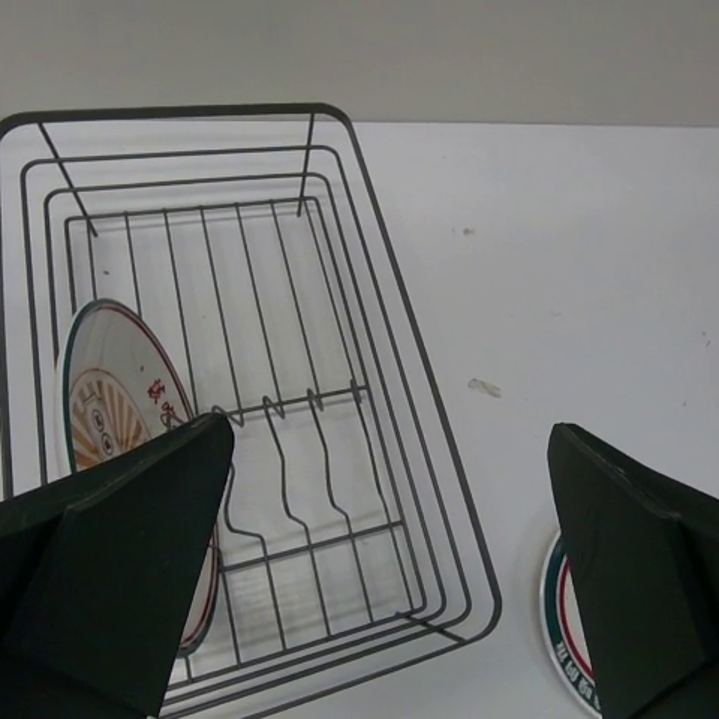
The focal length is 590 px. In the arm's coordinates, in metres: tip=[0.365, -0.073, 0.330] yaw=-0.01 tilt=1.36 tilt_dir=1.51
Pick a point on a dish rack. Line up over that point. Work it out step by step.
Dish rack: pixel (238, 232)
Spot straight below the gripper: (300, 581)
Offset right in the image ≈ -0.084 m
Offset up in the image ≈ 0.291 m
Image right, in the arm's axes = (cos(yaw), sin(yaw)) = (cos(-0.01), sin(-0.01)) = (1.000, -0.010)
Image up, in the arm's axes = (-sin(yaw), cos(yaw)) = (0.010, 1.000)
Move = offset right × image right + offset up × image up = -0.084 × (1.000, -0.010) + 0.291 × (0.010, 1.000) = (-0.081, 0.292) m
Target = tip + move = (0.365, -0.073) + (-0.081, 0.292) = (0.284, 0.219) m
Distance to move = √((-0.081)² + 0.292²) = 0.303 m
Lined up before the move (within 0.02 m)? 0.303 ≥ 0.02, so no
